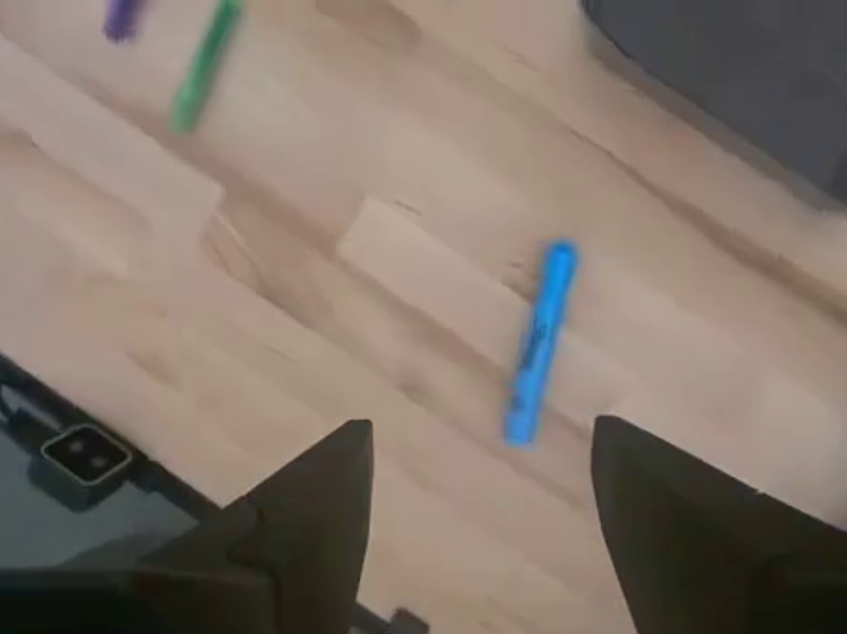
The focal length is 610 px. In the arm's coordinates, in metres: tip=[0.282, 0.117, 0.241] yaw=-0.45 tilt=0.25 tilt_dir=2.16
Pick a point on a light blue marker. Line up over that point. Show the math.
Light blue marker: pixel (549, 316)
Going straight down, the gripper lands at: (542, 273)
Offset right in the image ~ 0.006 m
Offset up in the image ~ -0.023 m
Image right, in the arm's axes = (cos(yaw), sin(yaw)) = (cos(-0.45), sin(-0.45)) = (0.900, -0.435)
Image up, in the arm's axes = (-sin(yaw), cos(yaw)) = (0.435, 0.900)
Move = offset right * image right + offset up * image up = 0.006 * (0.900, -0.435) + (-0.023) * (0.435, 0.900) = (-0.005, -0.023) m
Goal = tip + move = (0.282, 0.117) + (-0.005, -0.023) = (0.277, 0.094) m
Length of the move = sqrt((-0.005)**2 + (-0.023)**2) = 0.024 m
Already lined up (within 0.02 m)? 0.024 >= 0.02, so no
